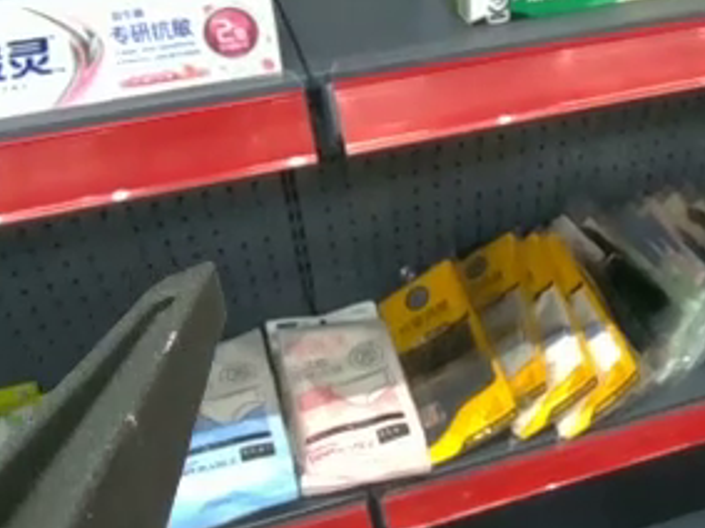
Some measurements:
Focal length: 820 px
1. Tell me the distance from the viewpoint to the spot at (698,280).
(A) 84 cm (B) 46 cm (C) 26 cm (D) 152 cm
A
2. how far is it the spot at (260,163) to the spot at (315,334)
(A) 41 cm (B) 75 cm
A
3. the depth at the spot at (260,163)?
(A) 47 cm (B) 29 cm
A
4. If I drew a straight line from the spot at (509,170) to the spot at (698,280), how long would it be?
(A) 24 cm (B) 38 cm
A
